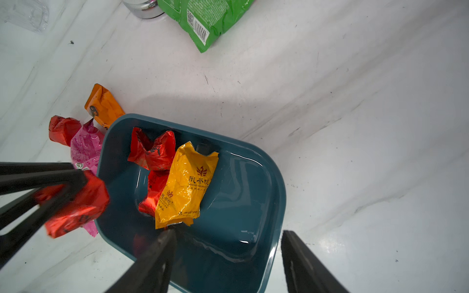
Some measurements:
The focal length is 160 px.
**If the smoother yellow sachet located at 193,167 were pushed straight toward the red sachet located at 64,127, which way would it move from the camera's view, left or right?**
Left

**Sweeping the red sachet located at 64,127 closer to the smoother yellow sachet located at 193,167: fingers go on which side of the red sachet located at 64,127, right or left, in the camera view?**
Left

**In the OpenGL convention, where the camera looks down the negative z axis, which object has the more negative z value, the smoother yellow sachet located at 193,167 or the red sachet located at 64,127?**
The red sachet

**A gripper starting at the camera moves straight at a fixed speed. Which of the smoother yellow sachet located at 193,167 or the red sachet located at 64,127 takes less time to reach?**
The smoother yellow sachet

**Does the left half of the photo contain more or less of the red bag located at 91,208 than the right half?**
More

